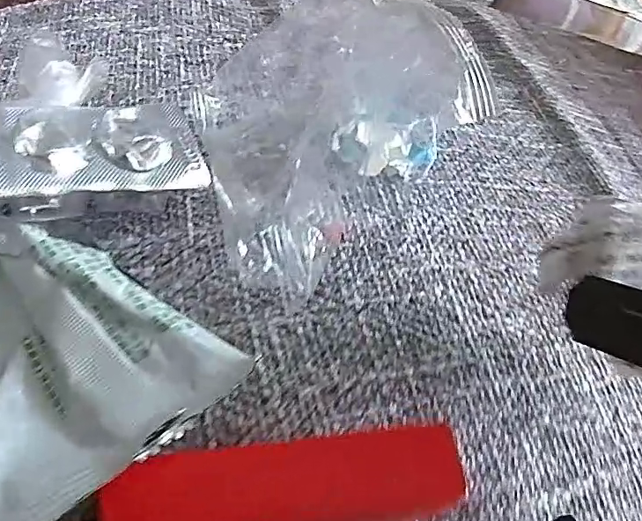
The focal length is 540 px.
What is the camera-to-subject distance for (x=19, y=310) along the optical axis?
0.12 meters

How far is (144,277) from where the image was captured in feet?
0.48

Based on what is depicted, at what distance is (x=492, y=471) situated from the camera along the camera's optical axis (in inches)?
5.15

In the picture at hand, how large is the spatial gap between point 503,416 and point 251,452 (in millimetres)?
77

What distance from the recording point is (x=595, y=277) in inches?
4.97

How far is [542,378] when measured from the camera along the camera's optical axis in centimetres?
15.3

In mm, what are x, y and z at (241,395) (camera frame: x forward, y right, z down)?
(131, -20, 33)

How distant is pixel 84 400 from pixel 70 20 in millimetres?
209

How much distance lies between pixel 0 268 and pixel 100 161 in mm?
38

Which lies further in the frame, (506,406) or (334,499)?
(506,406)

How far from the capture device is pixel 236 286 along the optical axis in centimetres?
15.2

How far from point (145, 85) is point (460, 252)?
0.14 metres

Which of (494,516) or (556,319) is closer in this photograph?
(494,516)

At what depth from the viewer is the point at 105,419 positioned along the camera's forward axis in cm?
10.6

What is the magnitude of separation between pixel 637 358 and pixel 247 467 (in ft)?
0.30

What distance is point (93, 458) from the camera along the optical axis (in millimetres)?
100

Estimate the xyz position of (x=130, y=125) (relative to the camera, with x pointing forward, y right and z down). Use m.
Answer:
(0.147, -0.054, -0.041)

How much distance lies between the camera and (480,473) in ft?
0.43

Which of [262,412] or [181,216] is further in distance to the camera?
[181,216]

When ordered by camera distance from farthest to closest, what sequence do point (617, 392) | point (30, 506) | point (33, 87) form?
point (617, 392), point (33, 87), point (30, 506)

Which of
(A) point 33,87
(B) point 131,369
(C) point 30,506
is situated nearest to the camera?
(C) point 30,506

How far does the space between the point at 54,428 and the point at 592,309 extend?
13.0 centimetres

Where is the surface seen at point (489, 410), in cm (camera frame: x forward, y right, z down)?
(14.2, 4.7, 4.1)
